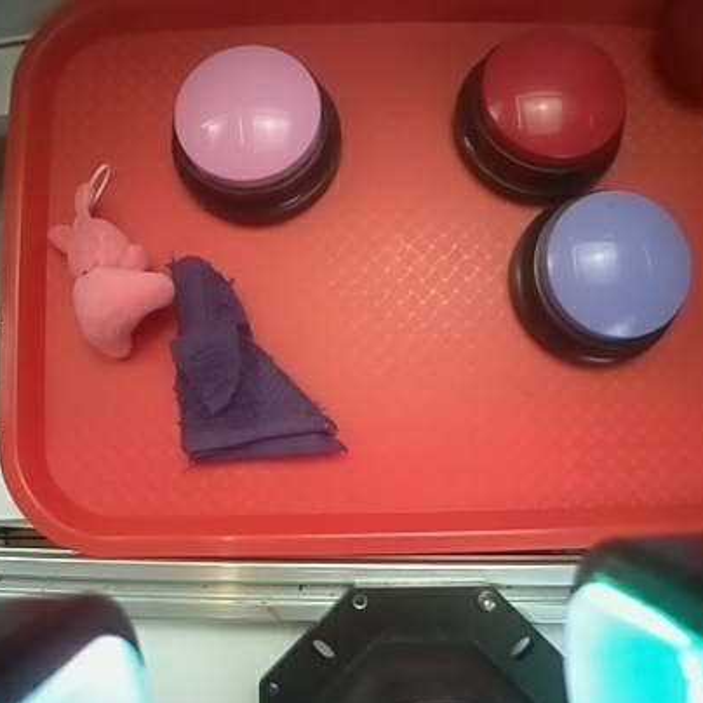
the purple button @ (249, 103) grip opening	7.1cm
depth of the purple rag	27.7cm
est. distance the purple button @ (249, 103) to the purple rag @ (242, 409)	14.5cm
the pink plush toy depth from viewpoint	25.5cm
